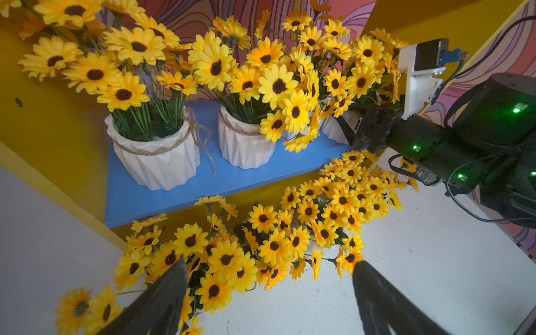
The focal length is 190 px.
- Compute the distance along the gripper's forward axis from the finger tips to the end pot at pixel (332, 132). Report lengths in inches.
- 11.4 inches or so.
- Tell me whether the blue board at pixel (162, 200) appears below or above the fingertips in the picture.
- The blue board at pixel (162, 200) appears above the fingertips in the picture.
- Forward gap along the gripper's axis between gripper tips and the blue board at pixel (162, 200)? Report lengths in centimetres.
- 13.3 centimetres from the fingertips.
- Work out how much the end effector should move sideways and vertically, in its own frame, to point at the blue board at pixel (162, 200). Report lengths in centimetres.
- Shift 13.7 centimetres to the left and 5.8 centimetres down.
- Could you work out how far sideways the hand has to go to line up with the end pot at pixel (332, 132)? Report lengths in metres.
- 0.124 metres to the right.
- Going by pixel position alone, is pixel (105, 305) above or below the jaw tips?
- In the picture, pixel (105, 305) is below the jaw tips.
